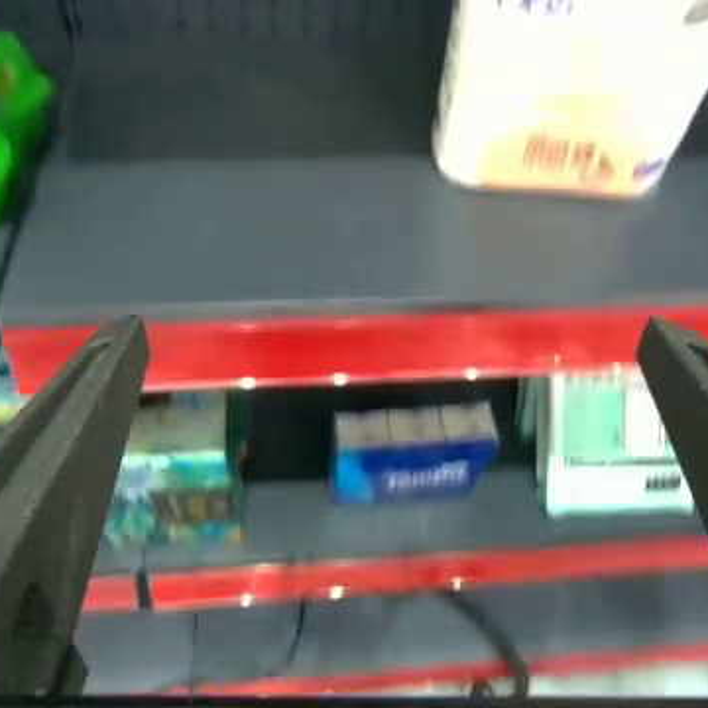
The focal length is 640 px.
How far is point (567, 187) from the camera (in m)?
0.415
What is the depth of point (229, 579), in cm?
69.4
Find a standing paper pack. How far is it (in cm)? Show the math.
Pixel: (587, 99)
Opposite edges: (439, 99), (703, 99)
Span in pixels = 703 - 439 = 264 px
True span ≈ 15.2 cm
Depth = focal length × true span / span in pixels = 640 × 15.2 / 264 = 36.8 cm
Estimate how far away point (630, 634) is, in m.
1.050
